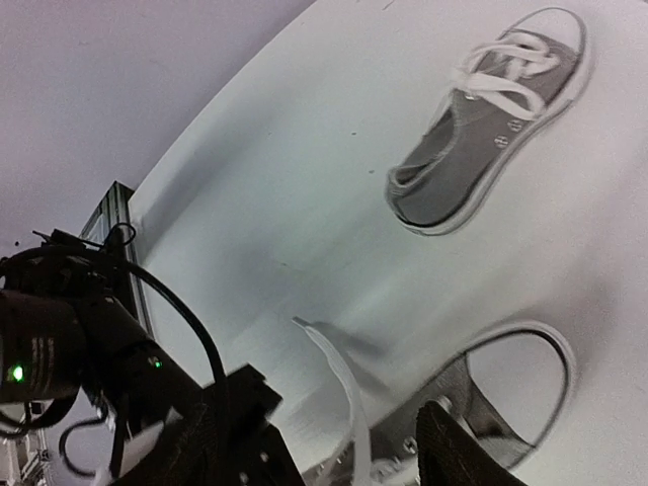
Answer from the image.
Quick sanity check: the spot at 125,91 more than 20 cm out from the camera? Yes.
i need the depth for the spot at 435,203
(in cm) ~22.2 cm.
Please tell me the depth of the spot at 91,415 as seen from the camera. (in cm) ~43.7 cm.
